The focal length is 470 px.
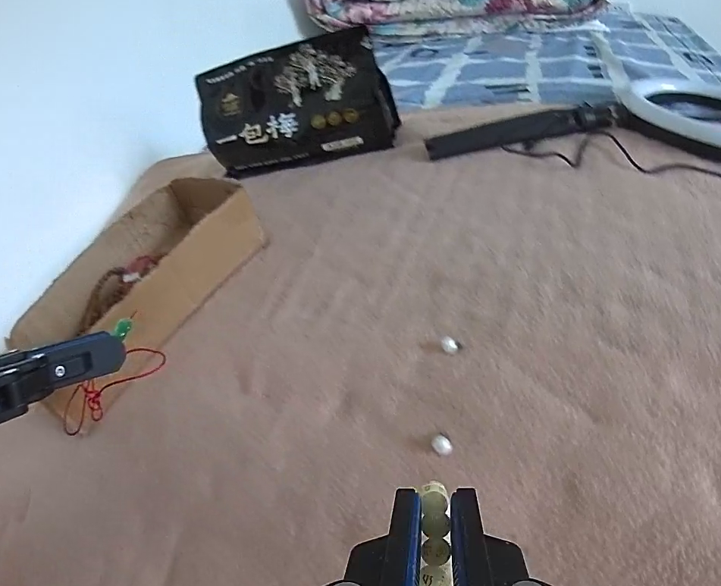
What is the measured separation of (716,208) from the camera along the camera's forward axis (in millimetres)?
308

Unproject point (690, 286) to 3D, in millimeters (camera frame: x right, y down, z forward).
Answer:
(215, -14, 254)

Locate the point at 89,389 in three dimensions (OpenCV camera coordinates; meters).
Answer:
(-0.223, 0.065, 0.329)

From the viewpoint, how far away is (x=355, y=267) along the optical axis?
0.368 metres

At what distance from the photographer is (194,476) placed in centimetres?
26.4

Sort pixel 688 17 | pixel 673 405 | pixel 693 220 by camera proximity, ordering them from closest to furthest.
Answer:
pixel 673 405
pixel 693 220
pixel 688 17

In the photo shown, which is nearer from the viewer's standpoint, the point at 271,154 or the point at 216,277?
the point at 216,277

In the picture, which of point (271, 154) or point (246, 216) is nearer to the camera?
point (246, 216)

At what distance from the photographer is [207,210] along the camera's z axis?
49.8cm

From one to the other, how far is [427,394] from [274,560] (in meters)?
0.125

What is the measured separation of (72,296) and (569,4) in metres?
1.115

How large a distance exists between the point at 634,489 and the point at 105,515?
330 millimetres

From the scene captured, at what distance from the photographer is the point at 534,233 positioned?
0.338 meters

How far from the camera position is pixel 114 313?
32.8cm

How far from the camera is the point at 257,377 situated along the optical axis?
1.015 ft

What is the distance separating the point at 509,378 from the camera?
246 mm

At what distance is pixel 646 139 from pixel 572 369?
33.1 cm

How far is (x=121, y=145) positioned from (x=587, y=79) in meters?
0.762

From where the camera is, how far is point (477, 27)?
0.995 metres

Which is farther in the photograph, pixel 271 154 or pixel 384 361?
pixel 271 154

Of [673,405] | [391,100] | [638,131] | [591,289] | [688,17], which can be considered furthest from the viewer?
[688,17]

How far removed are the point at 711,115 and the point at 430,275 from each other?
0.459m

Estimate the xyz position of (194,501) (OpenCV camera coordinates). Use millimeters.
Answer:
(-105, 120, 251)
